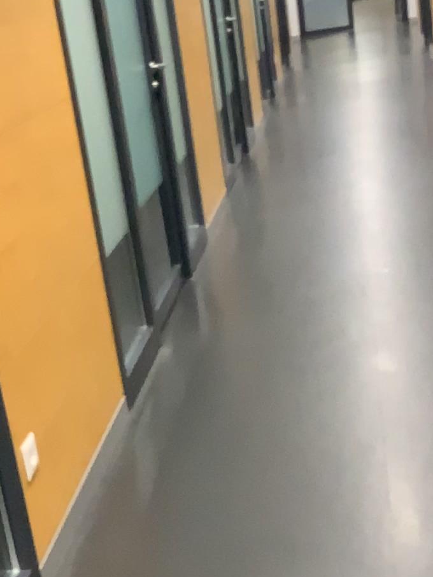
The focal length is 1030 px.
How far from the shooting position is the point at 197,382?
368cm

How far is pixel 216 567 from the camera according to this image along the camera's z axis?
251cm

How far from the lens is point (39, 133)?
266 cm

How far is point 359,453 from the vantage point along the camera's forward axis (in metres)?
2.97

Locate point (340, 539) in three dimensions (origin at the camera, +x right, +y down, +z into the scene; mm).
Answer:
(306, 619, 2548)

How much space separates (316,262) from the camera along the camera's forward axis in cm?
483

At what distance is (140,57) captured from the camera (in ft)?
13.9

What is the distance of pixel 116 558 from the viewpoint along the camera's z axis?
2605 mm

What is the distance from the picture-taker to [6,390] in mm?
2293

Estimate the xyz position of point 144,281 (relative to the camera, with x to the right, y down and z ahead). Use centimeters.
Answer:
(-27, -3, 389)

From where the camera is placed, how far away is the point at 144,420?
3.40m
